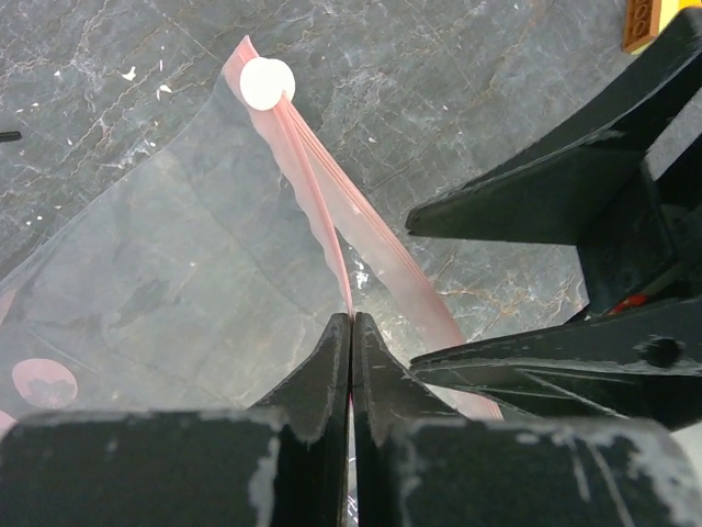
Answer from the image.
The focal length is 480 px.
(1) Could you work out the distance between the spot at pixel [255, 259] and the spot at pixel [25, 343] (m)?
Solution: Just about 0.160 m.
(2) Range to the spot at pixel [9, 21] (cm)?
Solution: That's 32.2 cm.
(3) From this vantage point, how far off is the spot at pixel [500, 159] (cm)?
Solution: The depth is 41.1 cm.
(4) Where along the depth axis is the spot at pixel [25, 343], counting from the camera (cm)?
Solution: About 31.6 cm.
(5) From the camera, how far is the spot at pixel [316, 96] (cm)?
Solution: It's about 37.2 cm away.
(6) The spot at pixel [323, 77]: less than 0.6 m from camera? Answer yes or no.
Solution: Yes
